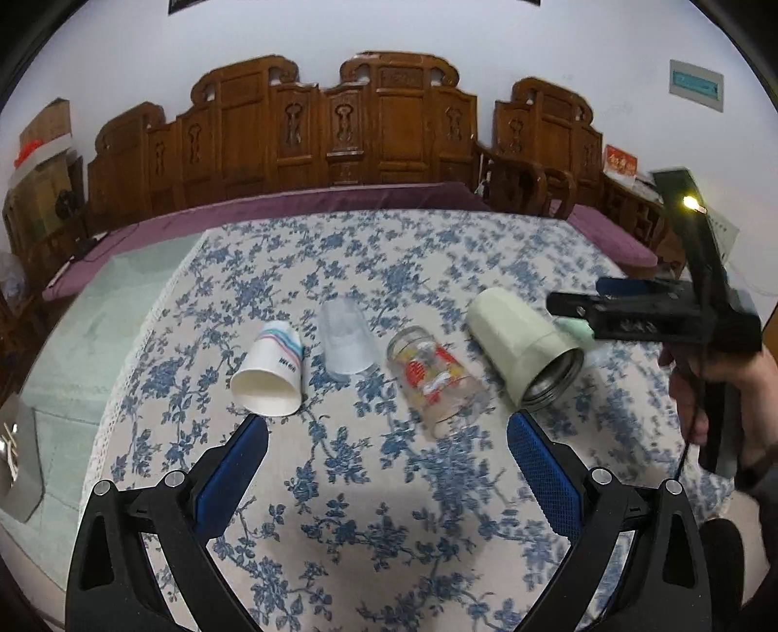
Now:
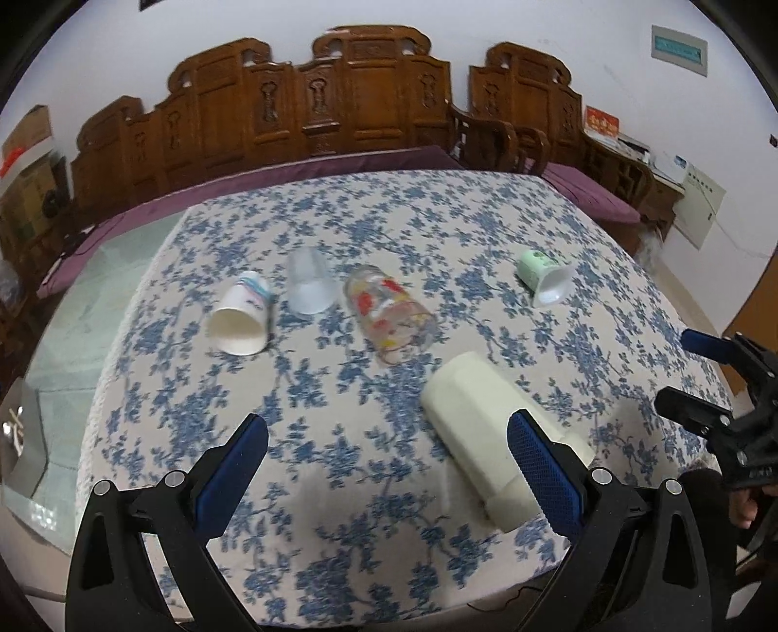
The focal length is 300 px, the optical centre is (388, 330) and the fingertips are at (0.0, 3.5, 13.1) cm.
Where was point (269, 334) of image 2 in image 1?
[301, 395]
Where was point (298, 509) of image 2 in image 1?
[339, 589]
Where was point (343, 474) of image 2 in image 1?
[388, 555]
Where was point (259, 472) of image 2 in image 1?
[294, 550]
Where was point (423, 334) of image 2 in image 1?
[470, 404]
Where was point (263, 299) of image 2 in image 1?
[296, 357]
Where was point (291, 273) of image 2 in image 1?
[324, 325]
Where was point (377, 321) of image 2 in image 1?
[429, 396]
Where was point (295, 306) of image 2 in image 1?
[330, 365]
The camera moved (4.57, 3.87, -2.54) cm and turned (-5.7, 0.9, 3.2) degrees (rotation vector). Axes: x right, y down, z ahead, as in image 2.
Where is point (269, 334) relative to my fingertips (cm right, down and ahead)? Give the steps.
Match in image 1: (301, 395)
Lens distortion: too large to triangulate
Estimated depth ≈ 33.7 cm
Right of the camera ≈ -14.2 cm
Down from the camera ≈ 0.5 cm
From the fingertips = (right, down, depth) - fingertips = (-14.2, 0.5, 33.7) - (0.0, 3.5, 13.1) = (-14.2, -3.0, 20.6) cm
If I closed now, would that point be between the fingertips? no
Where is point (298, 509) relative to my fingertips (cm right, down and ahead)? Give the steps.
Match in image 1: (339, 589)
Lens distortion: too large to triangulate
Estimated depth ≈ 21.2 cm
Right of the camera ≈ -7.6 cm
Down from the camera ≈ 15.1 cm
From the fingertips = (right, down, depth) - fingertips = (-7.6, 15.1, 21.2) - (0.0, 3.5, 13.1) = (-7.6, 11.6, 8.1) cm
If I closed now, would that point be between the fingertips? no
